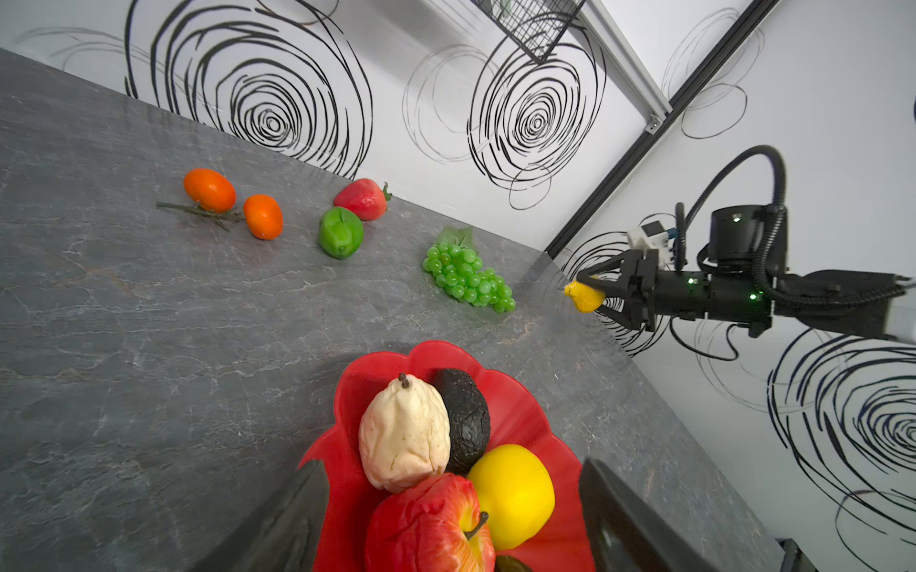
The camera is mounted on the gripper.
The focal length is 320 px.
the red apple side-to-side offset from the gripper axis ... left 1.4 centimeters
Wrist-cam up/down from the gripper axis toward the red apple ... down
measured fingertip distance to the fruit bowl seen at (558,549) ... 24.0 centimeters
the yellow lemon seen at (510,477) L/R of the gripper ... right
